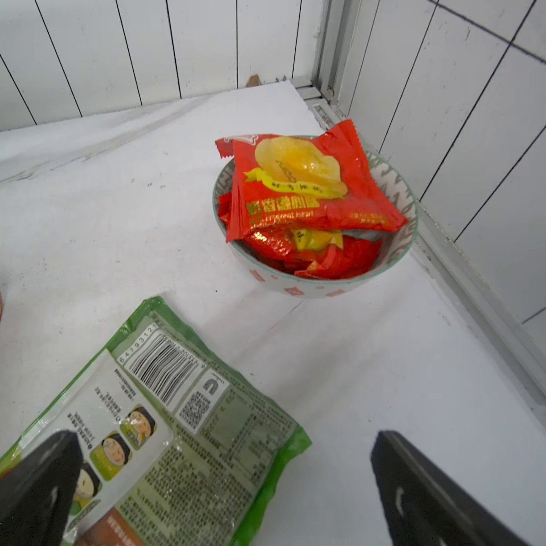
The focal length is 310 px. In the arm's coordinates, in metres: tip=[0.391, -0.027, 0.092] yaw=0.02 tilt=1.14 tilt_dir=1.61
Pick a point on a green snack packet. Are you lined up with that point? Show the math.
Green snack packet: pixel (190, 444)
Spot straight below the gripper: (235, 477)
Offset right in the image ≈ -0.022 m
Offset up in the image ≈ 0.013 m
Image right, in the arm's axes = (cos(yaw), sin(yaw)) = (cos(0.02), sin(0.02)) = (1.000, 0.020)
Image up, in the arm's axes = (-sin(yaw), cos(yaw)) = (-0.020, 1.000)
Move = offset right × image right + offset up × image up = -0.022 × (1.000, 0.020) + 0.013 × (-0.020, 1.000) = (-0.022, 0.013) m
New position = tip + move = (0.391, -0.027) + (-0.022, 0.013) = (0.369, -0.014) m
Distance to move = √((-0.022)² + 0.013²) = 0.026 m
Lined up (within 0.02 m)? 0.026 ≥ 0.02, so no
